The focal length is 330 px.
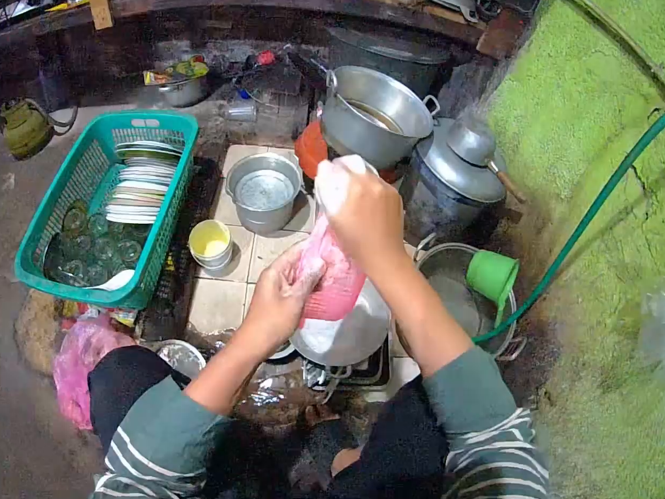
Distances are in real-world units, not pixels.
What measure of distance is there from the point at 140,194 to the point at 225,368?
0.709 metres

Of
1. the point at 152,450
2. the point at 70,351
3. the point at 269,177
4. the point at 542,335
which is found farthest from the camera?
the point at 269,177

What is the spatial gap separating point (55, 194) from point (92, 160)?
20.3cm

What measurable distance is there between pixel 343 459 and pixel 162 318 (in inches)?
24.23

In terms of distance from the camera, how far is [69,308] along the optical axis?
746mm

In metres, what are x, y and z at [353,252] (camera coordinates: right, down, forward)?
(0.023, 0.004, 0.356)

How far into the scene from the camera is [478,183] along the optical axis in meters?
0.865

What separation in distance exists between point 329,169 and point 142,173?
28.91 inches

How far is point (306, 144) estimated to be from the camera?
3.362 ft

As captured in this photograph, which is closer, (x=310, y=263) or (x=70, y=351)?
(x=310, y=263)

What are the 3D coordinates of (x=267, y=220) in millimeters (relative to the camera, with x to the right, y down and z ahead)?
(-209, -96, 1055)

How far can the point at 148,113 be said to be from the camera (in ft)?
2.824

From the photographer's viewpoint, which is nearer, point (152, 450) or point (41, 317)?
point (152, 450)

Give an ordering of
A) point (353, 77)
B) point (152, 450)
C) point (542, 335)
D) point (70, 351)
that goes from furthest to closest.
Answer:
1. point (353, 77)
2. point (542, 335)
3. point (70, 351)
4. point (152, 450)

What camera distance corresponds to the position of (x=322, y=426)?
2.357 ft

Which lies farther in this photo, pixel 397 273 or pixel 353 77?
pixel 353 77

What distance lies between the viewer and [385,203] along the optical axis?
0.340 m

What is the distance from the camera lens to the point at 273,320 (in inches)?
12.77

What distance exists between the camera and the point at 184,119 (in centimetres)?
85.8

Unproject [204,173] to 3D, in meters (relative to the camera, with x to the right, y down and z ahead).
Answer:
(-0.444, -0.270, 1.074)

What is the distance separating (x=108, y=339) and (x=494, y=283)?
1.066 m

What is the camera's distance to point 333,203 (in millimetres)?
342

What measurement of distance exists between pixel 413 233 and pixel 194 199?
2.382 feet
